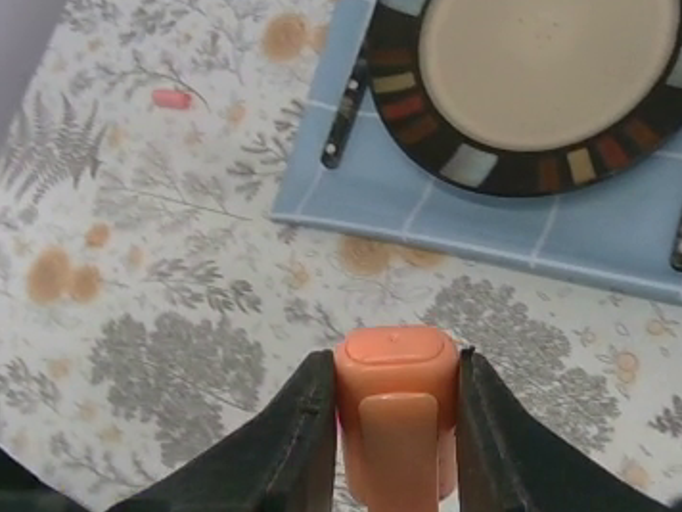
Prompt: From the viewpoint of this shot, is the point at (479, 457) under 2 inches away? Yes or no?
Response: No

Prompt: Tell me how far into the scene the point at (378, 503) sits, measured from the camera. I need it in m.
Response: Approximately 0.153 meters

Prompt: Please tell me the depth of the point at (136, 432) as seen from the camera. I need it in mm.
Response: Approximately 538 millimeters

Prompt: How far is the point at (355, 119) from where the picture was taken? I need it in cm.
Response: Approximately 51.1 centimeters

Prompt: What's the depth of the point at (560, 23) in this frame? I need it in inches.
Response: Approximately 17.7 inches

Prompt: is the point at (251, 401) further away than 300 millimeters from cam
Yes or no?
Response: Yes

